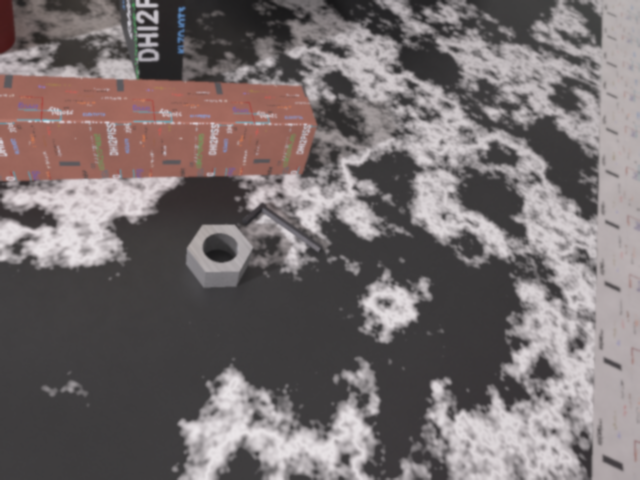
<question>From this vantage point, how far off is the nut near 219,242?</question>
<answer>12.0 inches</answer>
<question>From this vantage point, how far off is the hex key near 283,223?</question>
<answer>13.0 inches</answer>
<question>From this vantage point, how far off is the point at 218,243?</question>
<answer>12.0 inches</answer>
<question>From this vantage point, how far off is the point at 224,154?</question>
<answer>12.9 inches</answer>
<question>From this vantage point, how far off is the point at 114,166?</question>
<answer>12.3 inches</answer>
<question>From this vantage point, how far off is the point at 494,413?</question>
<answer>11.5 inches</answer>
